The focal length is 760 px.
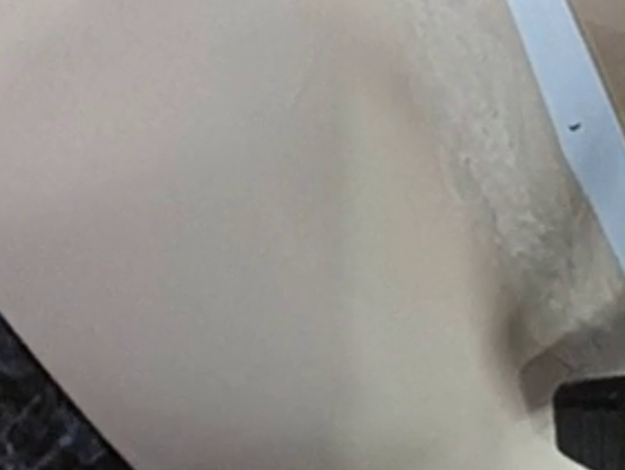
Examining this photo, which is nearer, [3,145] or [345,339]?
[3,145]

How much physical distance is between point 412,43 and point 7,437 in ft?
0.248

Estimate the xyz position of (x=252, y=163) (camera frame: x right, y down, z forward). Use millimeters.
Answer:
(-7, -9, 94)

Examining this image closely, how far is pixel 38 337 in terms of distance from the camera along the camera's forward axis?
3.18 inches

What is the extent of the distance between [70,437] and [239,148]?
4.0 centimetres

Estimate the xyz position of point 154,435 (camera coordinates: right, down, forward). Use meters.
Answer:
(-0.019, 0.024, 0.088)

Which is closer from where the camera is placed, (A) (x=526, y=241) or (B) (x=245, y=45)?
(B) (x=245, y=45)

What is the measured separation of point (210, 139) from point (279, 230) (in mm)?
15

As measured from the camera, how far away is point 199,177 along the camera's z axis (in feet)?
0.297

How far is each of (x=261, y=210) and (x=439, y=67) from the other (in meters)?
0.037

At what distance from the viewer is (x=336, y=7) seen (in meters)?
0.101

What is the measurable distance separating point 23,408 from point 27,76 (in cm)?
3.6

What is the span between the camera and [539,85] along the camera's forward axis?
0.403ft

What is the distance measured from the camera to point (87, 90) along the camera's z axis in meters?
0.083

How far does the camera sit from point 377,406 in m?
0.105

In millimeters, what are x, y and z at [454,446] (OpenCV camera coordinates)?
(21, 33, 113)

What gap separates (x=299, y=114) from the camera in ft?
0.320

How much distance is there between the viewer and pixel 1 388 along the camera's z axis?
0.079 metres

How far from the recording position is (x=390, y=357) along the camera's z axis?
0.348 ft

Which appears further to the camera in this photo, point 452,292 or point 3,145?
point 452,292

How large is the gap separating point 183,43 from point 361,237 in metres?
0.035
